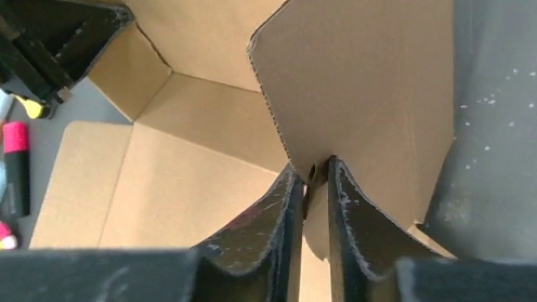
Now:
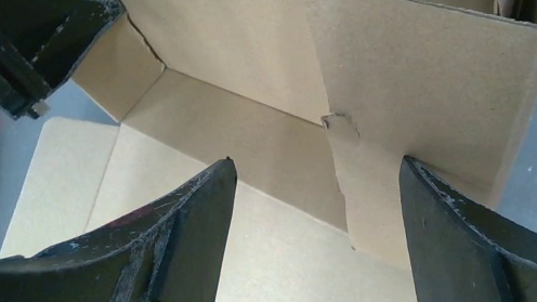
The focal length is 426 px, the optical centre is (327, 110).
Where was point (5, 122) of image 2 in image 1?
[38, 138]
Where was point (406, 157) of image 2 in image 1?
moved
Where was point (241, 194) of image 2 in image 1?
[250, 176]
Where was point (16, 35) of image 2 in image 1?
[44, 37]
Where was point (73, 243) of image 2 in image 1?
on the gripper
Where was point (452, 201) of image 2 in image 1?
on the gripper
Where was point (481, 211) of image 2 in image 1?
on the gripper
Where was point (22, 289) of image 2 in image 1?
on the gripper
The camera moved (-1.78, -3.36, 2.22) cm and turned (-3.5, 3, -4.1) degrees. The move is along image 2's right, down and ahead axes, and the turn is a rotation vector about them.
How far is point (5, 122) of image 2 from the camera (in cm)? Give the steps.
Same point in image 1: (38, 138)
Lens distortion: small
Without the rotation = (38, 138) rotated by (3.5, -3, 4.1) degrees = (4, 90)
Shift in y = 90 − 122 = -32 px
Pixels from centre = 90 − 110 = -20 px
Depth = (focal length × move down − pixels from centre × move ahead) / shift = (426 × (-3.36) − (-20) × 2.22) / (-32) = (-1431.36 − (-44.4)) / (-32) = -1386.96 / (-32) = 43.3 cm
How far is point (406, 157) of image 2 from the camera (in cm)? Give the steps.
Same point in image 1: it moved, so can't triangulate
Depth by eye ≈ 14.9 cm
